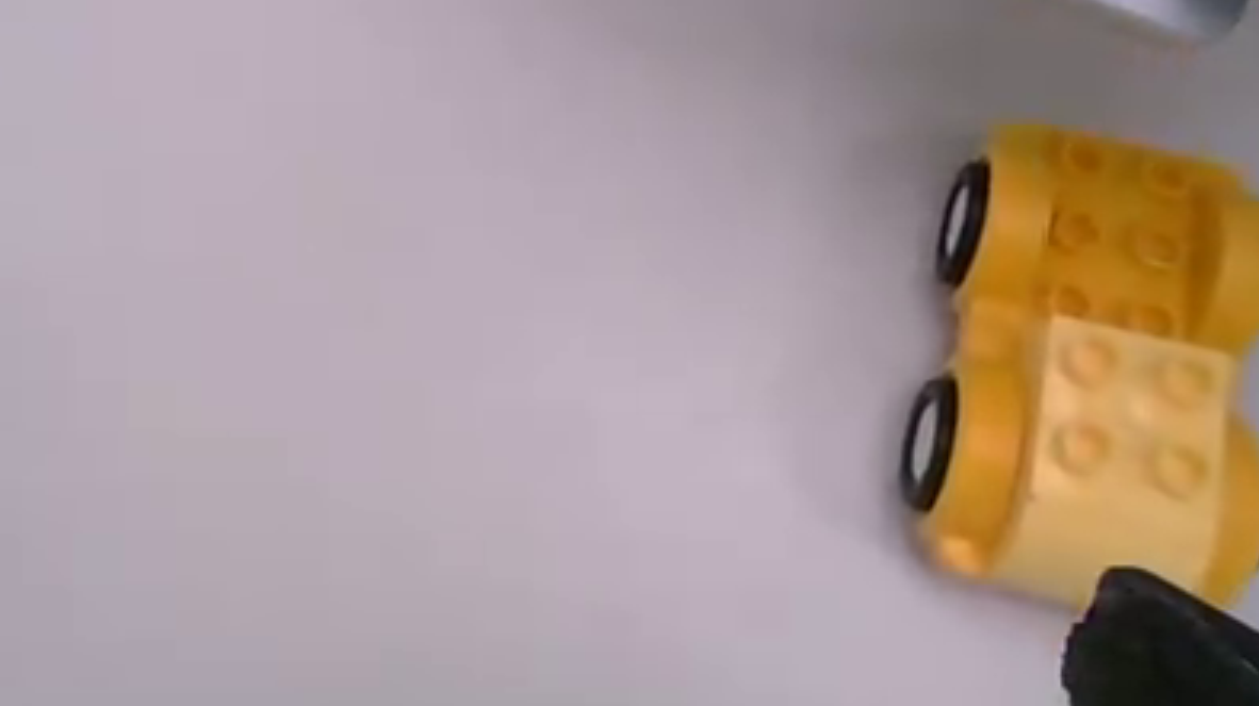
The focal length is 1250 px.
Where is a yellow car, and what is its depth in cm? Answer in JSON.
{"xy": [1081, 445], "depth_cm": 22.1}
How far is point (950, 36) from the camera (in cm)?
29.2
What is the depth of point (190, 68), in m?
0.308
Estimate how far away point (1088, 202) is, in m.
0.253
